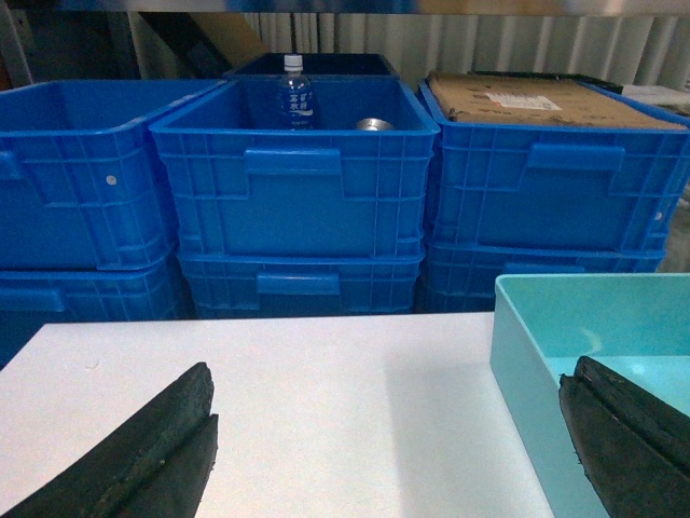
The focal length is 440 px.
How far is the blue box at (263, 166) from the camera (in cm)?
48.6
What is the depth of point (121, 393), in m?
0.423
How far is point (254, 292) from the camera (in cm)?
56.5
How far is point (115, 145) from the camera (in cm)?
43.6
